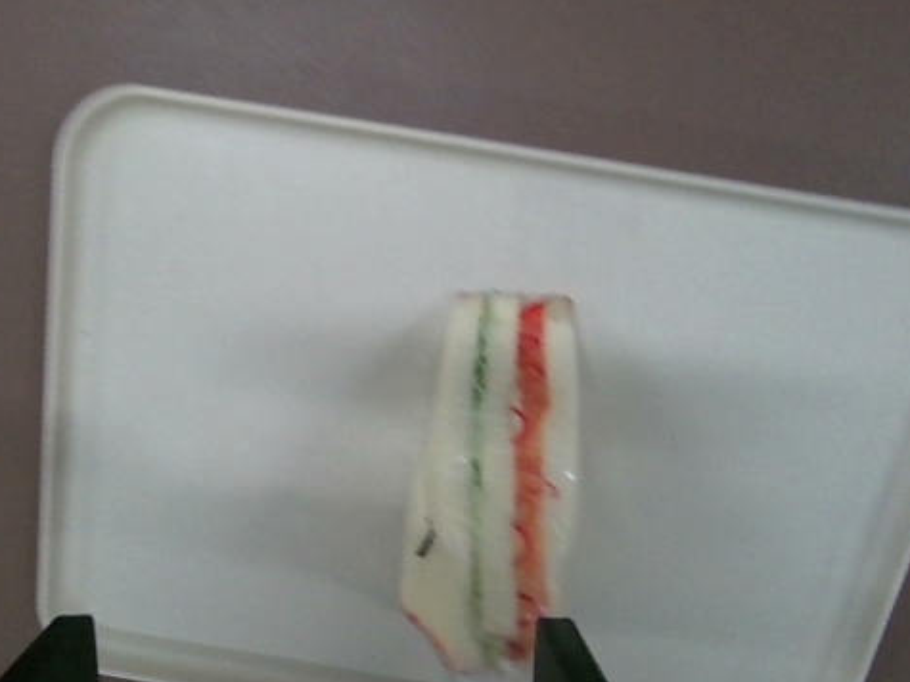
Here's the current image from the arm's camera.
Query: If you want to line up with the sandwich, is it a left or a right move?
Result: Right
